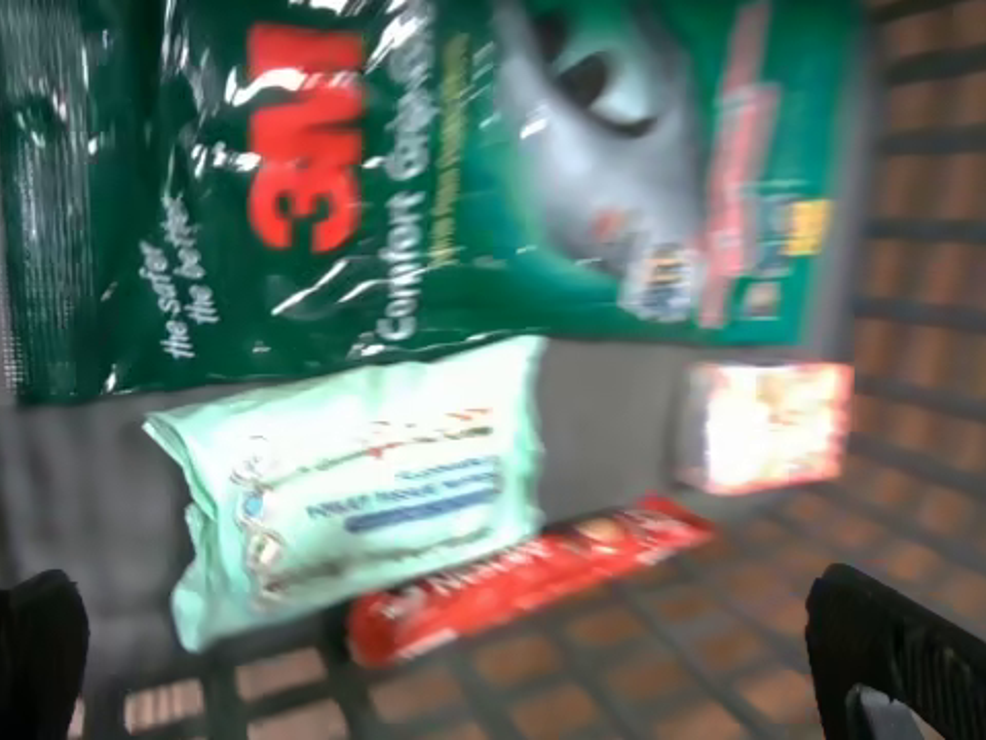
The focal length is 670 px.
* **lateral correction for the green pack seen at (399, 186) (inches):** left by 0.7
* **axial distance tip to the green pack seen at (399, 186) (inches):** 5.3
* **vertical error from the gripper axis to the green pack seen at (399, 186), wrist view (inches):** up by 1.3
